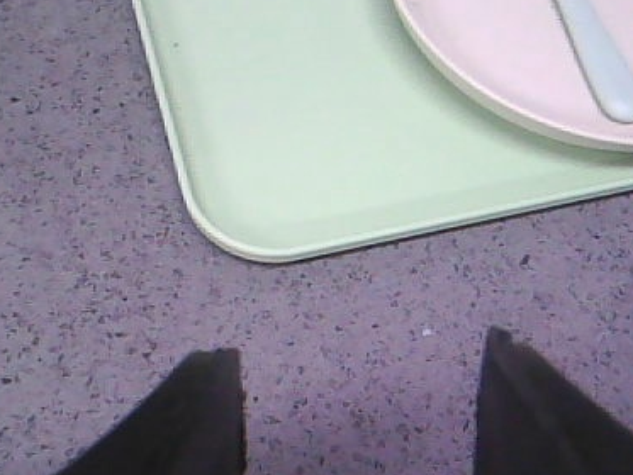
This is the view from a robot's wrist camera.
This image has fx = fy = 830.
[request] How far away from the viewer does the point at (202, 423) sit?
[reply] about 9.8 cm
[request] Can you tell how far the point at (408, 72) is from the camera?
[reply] about 37.3 cm
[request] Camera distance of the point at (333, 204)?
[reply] about 33.1 cm
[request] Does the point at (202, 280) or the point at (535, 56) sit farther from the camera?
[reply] the point at (535, 56)
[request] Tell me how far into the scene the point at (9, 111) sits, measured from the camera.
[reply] about 33.8 cm
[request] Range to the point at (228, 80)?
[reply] about 35.8 cm
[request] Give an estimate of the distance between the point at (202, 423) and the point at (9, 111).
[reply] about 27.3 cm
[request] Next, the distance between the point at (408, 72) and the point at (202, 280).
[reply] about 13.9 cm
